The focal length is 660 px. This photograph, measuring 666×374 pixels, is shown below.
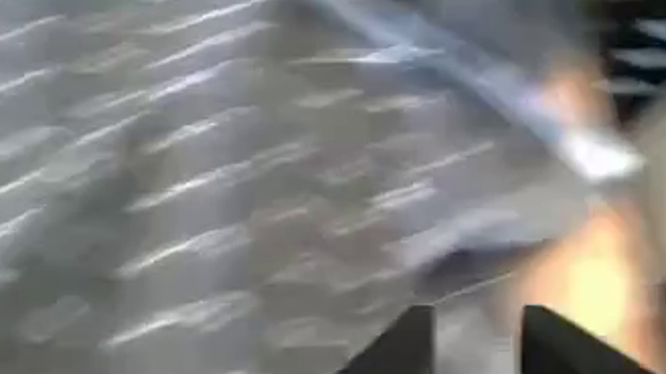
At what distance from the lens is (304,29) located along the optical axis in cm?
40.5

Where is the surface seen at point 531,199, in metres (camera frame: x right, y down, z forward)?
(0.118, 0.007, 0.377)

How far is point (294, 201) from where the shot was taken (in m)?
0.324

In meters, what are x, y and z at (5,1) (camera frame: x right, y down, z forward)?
(-0.158, -0.090, 0.346)

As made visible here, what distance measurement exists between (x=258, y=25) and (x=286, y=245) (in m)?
0.151

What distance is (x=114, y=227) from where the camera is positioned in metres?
0.287

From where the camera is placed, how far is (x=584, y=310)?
0.336m

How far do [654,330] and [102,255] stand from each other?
0.284 meters

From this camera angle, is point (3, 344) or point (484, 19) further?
point (484, 19)

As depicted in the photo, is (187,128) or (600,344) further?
(187,128)

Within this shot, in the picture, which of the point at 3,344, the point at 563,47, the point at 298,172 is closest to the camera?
the point at 3,344

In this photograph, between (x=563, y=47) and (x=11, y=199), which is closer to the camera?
(x=11, y=199)

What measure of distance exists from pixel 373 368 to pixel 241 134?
269 mm

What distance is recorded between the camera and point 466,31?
0.446 m

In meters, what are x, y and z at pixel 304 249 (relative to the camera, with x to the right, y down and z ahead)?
(-0.012, 0.029, 0.308)

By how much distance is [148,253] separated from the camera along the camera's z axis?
0.930 ft

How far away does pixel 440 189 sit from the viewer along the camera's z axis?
14.16 inches

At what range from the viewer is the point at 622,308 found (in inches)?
13.57

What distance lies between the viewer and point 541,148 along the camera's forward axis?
409 millimetres

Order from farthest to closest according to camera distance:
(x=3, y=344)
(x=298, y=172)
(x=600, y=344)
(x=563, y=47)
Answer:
1. (x=563, y=47)
2. (x=298, y=172)
3. (x=3, y=344)
4. (x=600, y=344)

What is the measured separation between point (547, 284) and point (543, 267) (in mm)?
11

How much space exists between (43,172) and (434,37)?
0.840 ft

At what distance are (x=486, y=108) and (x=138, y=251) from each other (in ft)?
0.774
